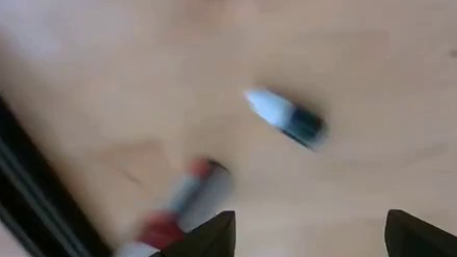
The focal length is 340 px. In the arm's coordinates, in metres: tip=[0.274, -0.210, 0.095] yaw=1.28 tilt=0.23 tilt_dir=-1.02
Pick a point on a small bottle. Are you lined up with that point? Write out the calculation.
Small bottle: at (292, 119)
Where the gripper would land: (314, 114)
Gap right in the image ≈ -0.012 m
Gap up in the image ≈ -0.002 m
Image right, in the arm's axes = (cos(yaw), sin(yaw)) = (cos(1.28), sin(1.28)) = (0.287, 0.958)
Image up, in the arm's axes = (-sin(yaw), cos(yaw)) = (-0.958, 0.287)
Move = gap right × image right + gap up × image up = -0.012 × (0.287, 0.958) + (-0.002) × (-0.958, 0.287) = (-0.002, -0.012) m
New position = tip + move = (0.274, -0.210) + (-0.002, -0.012) = (0.272, -0.222) m
Distance to move = √((-0.002)² + (-0.012)²) = 0.012 m
Lined up (within 0.02 m)? 0.012 < 0.02, so yes
